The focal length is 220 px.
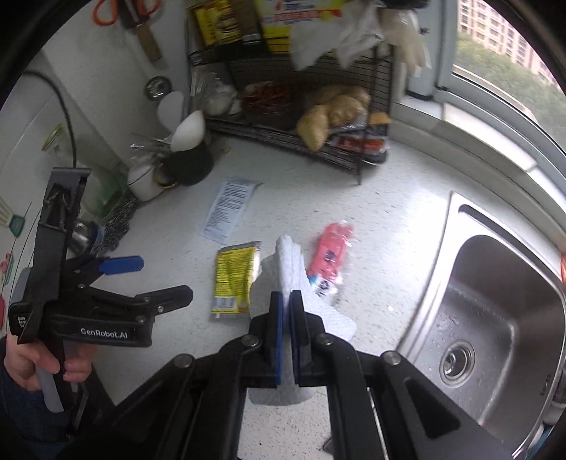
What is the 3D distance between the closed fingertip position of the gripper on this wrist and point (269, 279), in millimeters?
20

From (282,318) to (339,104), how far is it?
300 mm

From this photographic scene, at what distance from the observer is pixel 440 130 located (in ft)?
0.859

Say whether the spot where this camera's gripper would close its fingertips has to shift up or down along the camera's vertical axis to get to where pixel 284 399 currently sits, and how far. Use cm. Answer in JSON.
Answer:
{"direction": "down", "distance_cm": 5.5}

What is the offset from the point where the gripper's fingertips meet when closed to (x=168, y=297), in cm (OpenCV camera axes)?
(-8.8, 0.5, 1.0)

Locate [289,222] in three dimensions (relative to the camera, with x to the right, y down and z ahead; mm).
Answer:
(7, -26, 299)

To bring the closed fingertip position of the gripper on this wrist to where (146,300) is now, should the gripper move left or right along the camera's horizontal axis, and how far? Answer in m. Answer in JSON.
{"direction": "left", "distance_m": 0.098}

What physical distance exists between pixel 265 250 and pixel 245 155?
0.686 ft

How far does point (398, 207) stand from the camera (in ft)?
0.915

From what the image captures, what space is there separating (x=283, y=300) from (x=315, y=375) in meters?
0.055

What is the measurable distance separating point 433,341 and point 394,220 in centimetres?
30.0

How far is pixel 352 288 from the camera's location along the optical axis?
24.3cm

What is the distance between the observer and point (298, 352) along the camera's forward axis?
75 mm

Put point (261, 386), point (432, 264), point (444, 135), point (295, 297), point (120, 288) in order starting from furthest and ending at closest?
point (120, 288), point (444, 135), point (432, 264), point (295, 297), point (261, 386)

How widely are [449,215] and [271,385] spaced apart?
1.068 feet

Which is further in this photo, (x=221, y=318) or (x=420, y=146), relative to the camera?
(x=420, y=146)

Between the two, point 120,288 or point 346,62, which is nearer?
point 346,62

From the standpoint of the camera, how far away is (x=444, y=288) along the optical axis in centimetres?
21.8

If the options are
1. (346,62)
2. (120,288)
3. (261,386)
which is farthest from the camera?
(120,288)

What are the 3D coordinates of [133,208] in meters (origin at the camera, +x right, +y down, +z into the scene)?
(-0.324, -0.069, 0.371)

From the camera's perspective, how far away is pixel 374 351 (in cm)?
20.4

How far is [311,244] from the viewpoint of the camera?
0.278 m

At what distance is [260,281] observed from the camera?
149 millimetres

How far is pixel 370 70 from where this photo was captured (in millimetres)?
244

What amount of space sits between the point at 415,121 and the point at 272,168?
0.275 metres

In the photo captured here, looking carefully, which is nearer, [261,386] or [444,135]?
[261,386]

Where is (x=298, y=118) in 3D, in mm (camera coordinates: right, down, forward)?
(23, -216, 333)
